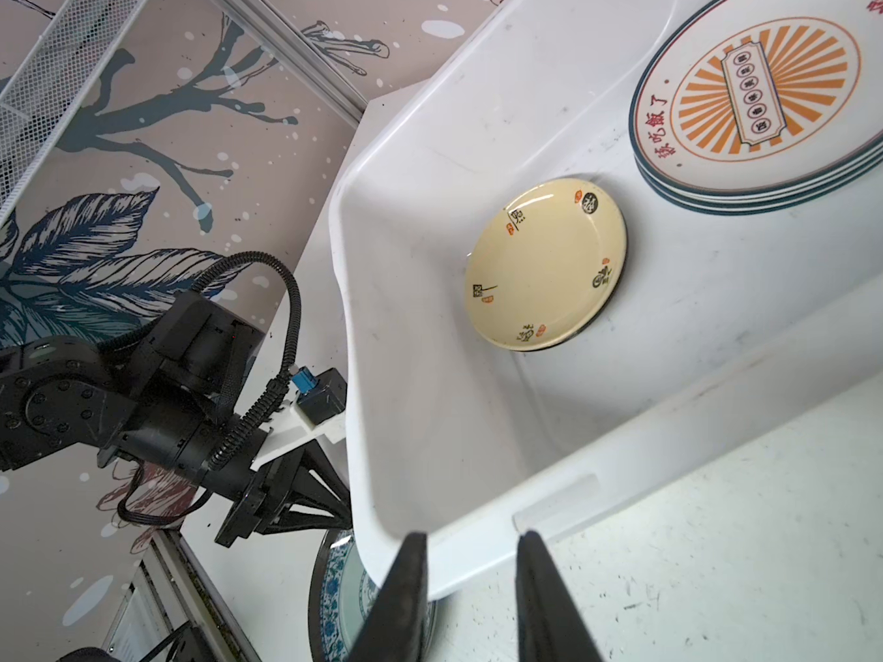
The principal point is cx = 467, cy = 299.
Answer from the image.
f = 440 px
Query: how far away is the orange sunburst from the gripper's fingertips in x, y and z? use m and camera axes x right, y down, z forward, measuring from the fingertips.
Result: 0.216, -0.196, 0.205
